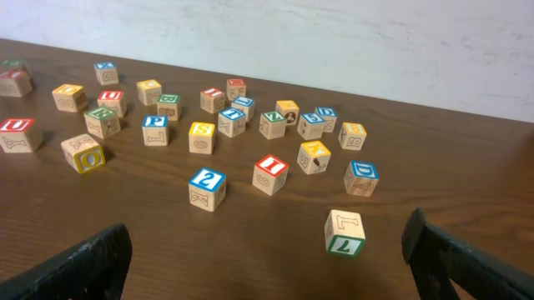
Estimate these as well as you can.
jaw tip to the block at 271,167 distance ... 21 cm.
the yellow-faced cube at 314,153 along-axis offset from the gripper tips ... 24 cm.
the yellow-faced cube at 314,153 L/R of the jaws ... Right.
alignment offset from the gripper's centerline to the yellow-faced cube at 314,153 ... 6 cm right and 8 cm down.
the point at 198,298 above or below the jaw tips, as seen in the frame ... Below.
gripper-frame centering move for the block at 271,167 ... 1 cm right and 8 cm down.
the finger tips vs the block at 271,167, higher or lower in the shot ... Lower.
